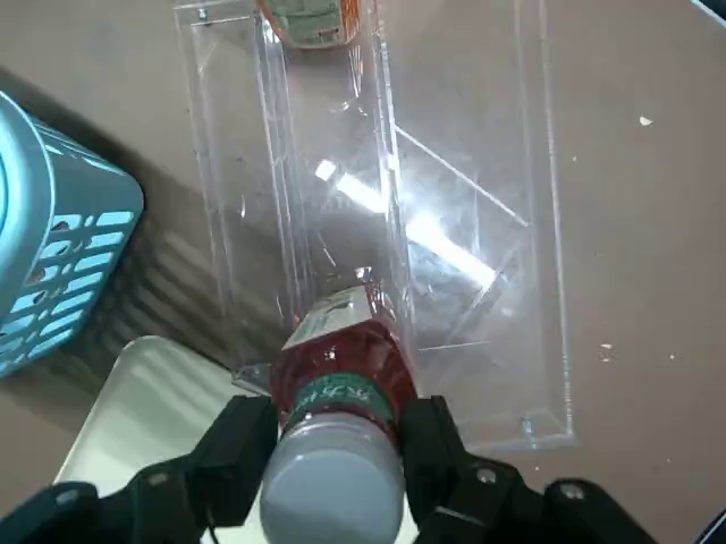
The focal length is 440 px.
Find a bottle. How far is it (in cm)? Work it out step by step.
Position in the image: (306, 23)
Edge pixels: (270, 24), (359, 24)
Size in the image = 359 − 270 = 89 px
True size ≈ 5.6 cm
Depth = focal length × true size / size in the image = 440 × 5.6 / 89 = 27.7 cm
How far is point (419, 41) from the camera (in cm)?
36.3
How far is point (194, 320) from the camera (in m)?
0.40
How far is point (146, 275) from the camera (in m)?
0.39
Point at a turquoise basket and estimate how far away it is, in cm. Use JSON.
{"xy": [72, 209], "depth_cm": 26.7}
